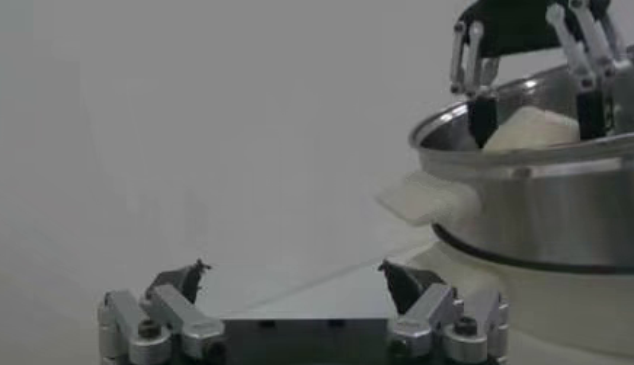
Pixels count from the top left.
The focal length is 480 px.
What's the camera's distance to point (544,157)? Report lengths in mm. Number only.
270
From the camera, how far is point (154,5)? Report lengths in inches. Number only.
23.5
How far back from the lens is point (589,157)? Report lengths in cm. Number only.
25.8
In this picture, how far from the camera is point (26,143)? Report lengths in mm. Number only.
605
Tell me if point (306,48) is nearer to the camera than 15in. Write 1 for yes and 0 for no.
0
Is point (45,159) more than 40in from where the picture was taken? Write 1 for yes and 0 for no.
0
